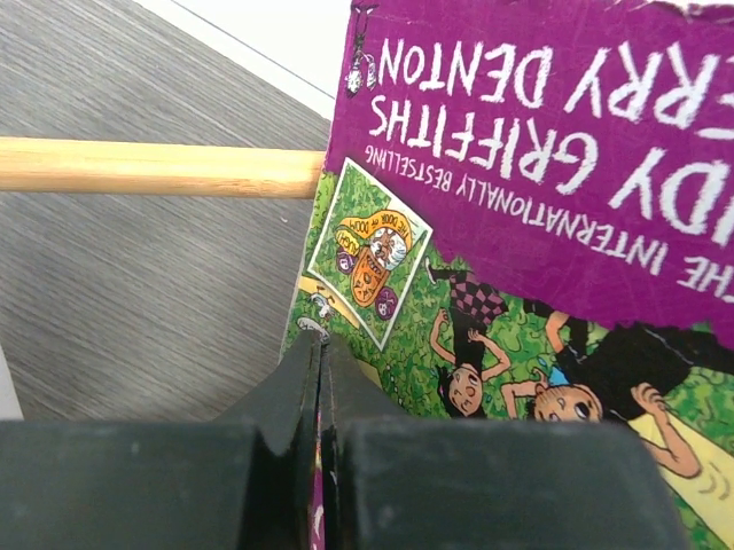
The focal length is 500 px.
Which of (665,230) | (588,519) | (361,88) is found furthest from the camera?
(361,88)

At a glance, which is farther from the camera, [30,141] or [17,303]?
[17,303]

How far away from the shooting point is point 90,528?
2.8 centimetres

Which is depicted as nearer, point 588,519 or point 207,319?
point 588,519

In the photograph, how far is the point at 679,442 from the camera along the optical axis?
7.2 centimetres

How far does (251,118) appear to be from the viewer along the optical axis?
0.936ft

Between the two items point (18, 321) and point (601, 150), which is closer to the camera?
point (601, 150)

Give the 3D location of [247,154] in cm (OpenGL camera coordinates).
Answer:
(-3.5, 3.5, -14.4)

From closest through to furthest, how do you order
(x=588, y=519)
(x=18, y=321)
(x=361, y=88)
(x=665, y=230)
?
(x=588, y=519), (x=665, y=230), (x=361, y=88), (x=18, y=321)

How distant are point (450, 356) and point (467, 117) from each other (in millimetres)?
48

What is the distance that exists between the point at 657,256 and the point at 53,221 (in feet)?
0.854

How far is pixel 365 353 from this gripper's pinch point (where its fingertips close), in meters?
0.023

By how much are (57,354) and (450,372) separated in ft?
0.663

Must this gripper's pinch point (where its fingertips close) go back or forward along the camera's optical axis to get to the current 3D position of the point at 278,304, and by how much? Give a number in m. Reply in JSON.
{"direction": "forward", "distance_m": 0.112}

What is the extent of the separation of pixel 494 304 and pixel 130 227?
21.4 centimetres

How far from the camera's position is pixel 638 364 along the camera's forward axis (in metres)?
0.076

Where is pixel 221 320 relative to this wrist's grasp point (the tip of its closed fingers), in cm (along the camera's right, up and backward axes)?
(-6.0, -0.3, -10.1)

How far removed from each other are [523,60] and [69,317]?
230 millimetres

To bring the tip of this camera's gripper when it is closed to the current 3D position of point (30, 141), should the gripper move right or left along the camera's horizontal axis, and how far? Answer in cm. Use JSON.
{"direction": "left", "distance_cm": 7.7}

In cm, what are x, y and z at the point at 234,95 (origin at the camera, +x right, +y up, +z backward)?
(-7.8, 10.5, -28.6)

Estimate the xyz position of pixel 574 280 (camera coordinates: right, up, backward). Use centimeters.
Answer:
(3.3, -0.1, -8.3)

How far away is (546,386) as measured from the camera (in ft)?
0.292

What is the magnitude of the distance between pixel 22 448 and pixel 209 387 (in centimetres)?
22.0

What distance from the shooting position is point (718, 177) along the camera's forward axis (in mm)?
66

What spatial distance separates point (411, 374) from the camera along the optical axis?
0.117 meters

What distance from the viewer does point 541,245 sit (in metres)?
0.087

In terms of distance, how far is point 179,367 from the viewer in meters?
0.238
